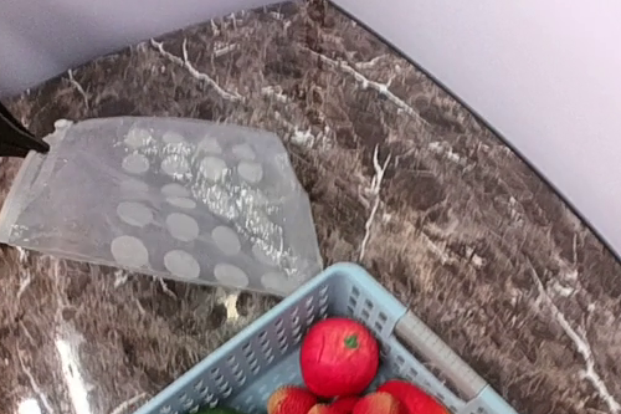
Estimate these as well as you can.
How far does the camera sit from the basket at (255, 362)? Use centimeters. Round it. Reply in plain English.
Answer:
From the viewpoint of this photo, the basket at (255, 362) is 32 cm away.
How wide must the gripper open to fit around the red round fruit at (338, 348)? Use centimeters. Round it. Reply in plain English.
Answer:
The width of the red round fruit at (338, 348) is 6 cm.
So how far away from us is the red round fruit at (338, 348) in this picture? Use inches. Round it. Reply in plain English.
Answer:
Seen from the camera, the red round fruit at (338, 348) lies at a depth of 12 in.
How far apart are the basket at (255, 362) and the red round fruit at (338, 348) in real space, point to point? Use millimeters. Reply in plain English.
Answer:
The vector from the basket at (255, 362) to the red round fruit at (338, 348) has a length of 70 mm.
